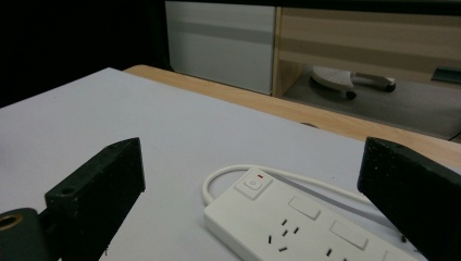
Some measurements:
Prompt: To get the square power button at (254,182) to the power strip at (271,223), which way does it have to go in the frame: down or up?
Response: down

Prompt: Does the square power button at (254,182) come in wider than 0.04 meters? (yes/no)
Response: no

